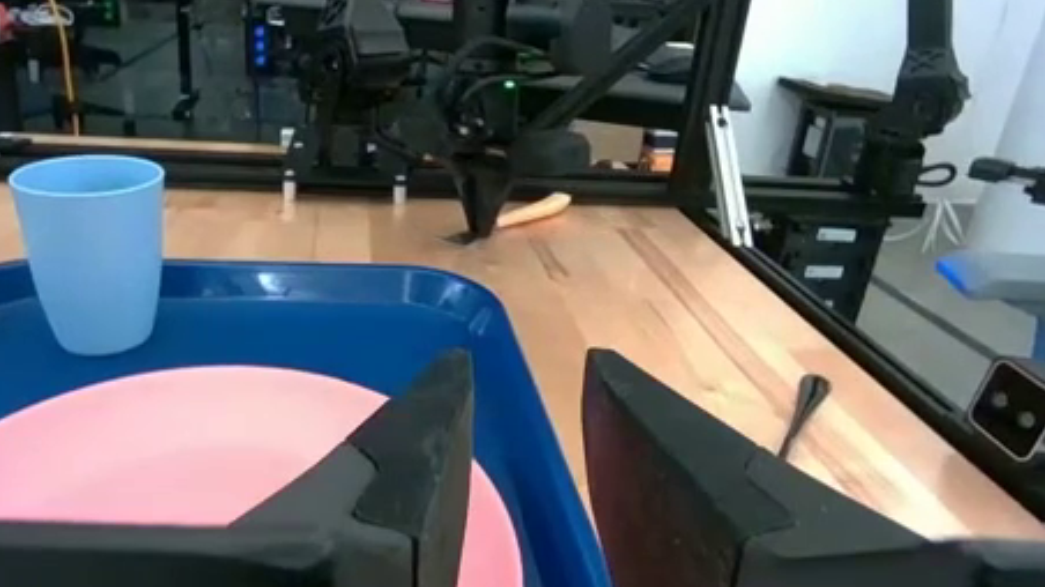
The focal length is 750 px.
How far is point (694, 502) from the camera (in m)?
0.065
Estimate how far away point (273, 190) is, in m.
0.756
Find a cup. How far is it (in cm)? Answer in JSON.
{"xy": [86, 197], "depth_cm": 39.8}
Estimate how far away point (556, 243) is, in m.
0.680
